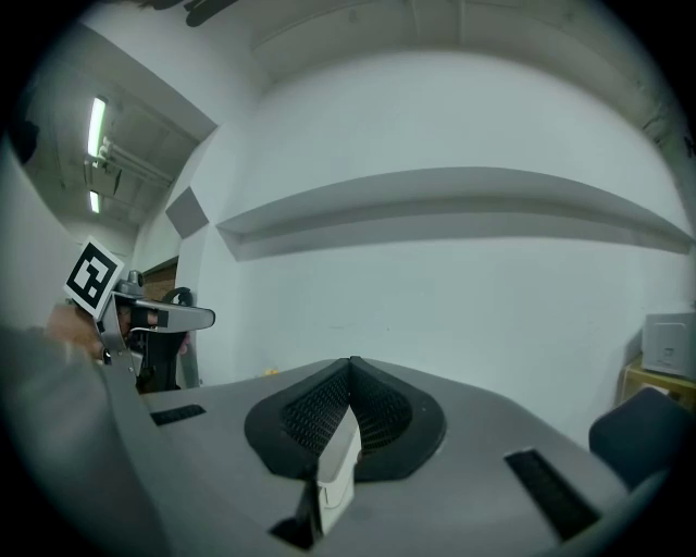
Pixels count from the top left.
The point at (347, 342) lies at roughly 526 mm from the camera.
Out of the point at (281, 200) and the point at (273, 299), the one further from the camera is the point at (273, 299).
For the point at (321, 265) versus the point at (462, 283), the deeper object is the point at (321, 265).
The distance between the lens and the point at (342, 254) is 578 mm.
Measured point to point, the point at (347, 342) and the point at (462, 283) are 411 mm apart.
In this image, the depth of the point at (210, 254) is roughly 620 mm.
